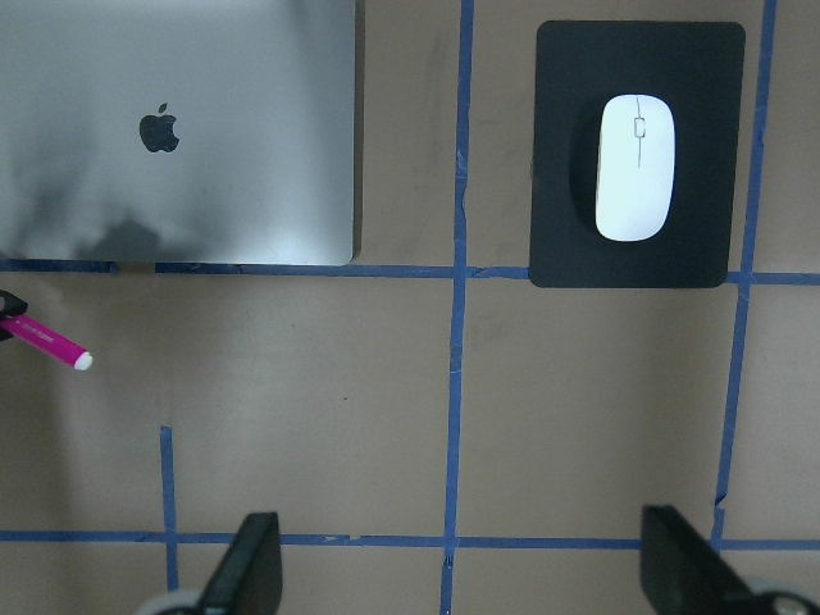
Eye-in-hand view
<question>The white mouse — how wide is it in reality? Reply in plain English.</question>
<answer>The physical width of the white mouse comes out to 58mm.</answer>
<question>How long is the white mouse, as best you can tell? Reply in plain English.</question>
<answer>The longest visible dimension of the white mouse is 113mm.</answer>
